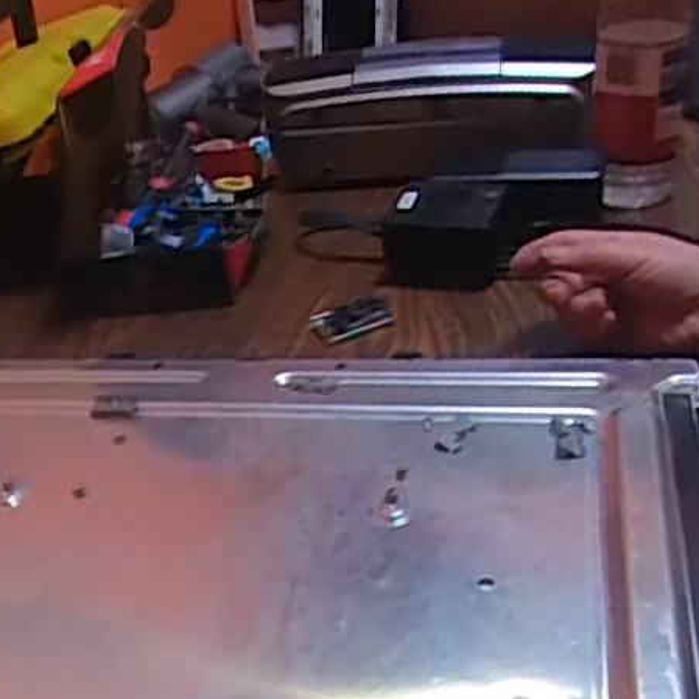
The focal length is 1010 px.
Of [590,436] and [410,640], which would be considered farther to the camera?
[590,436]

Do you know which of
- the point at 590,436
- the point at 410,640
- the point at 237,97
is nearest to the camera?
the point at 410,640

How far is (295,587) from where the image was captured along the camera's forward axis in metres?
0.471

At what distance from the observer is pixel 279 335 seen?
68.4 cm

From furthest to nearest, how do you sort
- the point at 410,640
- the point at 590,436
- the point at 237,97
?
the point at 237,97 → the point at 590,436 → the point at 410,640

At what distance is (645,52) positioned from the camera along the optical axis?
68.7 cm

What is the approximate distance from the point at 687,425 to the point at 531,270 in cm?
13.3

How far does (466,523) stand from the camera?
0.495 metres

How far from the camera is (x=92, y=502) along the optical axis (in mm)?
543

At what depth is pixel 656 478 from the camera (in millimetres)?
500

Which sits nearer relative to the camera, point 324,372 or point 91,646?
point 91,646

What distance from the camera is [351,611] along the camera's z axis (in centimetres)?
45.4

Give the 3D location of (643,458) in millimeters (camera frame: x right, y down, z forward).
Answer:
(148, 55, 515)

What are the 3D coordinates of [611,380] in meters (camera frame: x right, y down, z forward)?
(0.146, 0.018, 0.575)

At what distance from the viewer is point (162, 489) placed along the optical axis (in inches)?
21.27

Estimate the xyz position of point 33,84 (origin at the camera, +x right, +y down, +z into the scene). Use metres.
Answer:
(-0.231, -0.193, 0.733)

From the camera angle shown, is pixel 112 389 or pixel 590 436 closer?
pixel 590 436

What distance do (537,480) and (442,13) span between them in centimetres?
79.5

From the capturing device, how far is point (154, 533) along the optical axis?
51.6cm

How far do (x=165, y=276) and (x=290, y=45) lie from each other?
37.89 inches

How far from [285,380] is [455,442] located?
0.388ft

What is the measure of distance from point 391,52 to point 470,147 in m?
0.099

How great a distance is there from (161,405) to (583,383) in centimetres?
24.6
